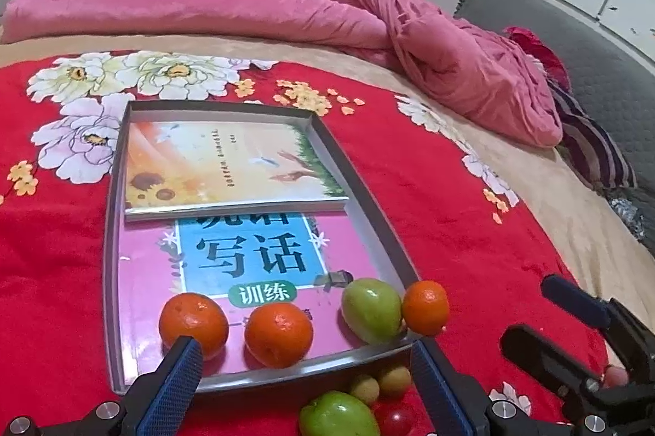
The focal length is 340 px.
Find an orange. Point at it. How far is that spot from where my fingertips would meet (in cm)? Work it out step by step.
Where the fingertips would meet: pixel (309, 339), depth ≈ 13.1 cm
Orange: pixel (278, 335), depth ≈ 18.6 cm
Ahead = object depth - fingertip depth = 18.6 - 13.1 = 5.5 cm
Right of the fingertips ≈ -1.7 cm
Down from the fingertips ≈ 1.2 cm
Straight-line distance = sqrt(ahead^2 + right^2 + down^2) = sqrt(5.5^2 + (-1.7)^2 + 1.2^2) = 5.9 cm
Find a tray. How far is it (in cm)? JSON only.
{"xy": [150, 259], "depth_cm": 22.7}
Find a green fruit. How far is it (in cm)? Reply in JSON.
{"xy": [336, 424], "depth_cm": 17.6}
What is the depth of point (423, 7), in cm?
64.2
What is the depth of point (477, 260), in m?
0.35
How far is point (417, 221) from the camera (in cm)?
35.2
